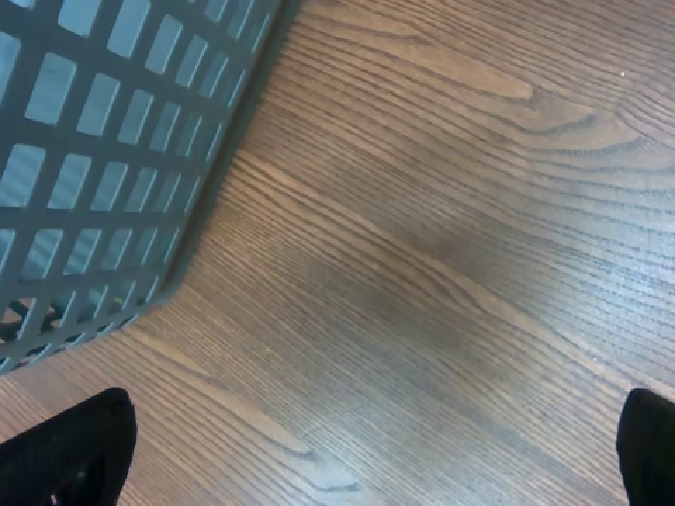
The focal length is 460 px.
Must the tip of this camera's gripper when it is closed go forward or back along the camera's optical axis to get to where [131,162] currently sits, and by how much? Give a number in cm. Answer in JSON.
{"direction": "forward", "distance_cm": 14.1}

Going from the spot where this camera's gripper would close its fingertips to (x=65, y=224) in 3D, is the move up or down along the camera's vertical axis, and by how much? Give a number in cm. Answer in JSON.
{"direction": "up", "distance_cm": 4.7}

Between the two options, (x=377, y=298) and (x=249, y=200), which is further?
(x=249, y=200)

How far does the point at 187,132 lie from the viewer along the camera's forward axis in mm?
268

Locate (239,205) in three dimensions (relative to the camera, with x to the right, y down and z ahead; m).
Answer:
(-0.071, -0.035, 0.344)

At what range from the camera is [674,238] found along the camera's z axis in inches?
9.79

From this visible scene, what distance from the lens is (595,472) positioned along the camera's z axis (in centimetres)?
26.4

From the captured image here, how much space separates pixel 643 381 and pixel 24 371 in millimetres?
486

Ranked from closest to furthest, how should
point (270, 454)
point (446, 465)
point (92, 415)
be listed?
point (92, 415) → point (446, 465) → point (270, 454)

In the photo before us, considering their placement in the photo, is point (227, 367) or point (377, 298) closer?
point (377, 298)

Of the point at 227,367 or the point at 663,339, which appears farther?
the point at 227,367

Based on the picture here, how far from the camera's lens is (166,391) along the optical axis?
0.369m

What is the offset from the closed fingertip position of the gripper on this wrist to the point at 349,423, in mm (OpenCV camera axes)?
(3, 85, 223)

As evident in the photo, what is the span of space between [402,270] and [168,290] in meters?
0.178

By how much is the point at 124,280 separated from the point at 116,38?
0.465 ft

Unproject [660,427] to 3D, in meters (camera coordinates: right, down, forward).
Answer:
(0.054, 0.029, 0.071)

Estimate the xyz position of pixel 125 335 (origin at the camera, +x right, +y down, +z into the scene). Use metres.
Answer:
(-0.171, 0.067, 0.382)

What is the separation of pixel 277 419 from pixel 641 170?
0.291 meters

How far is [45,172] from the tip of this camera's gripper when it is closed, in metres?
0.173

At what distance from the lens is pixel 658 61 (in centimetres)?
25.0

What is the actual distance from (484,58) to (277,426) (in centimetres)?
29.1

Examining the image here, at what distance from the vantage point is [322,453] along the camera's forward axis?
1.066 ft

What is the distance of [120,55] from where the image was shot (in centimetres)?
19.8

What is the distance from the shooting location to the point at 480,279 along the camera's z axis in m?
0.286

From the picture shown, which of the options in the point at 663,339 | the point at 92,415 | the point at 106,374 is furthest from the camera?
the point at 106,374

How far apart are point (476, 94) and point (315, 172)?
0.389 ft

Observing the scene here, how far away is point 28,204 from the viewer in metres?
0.195
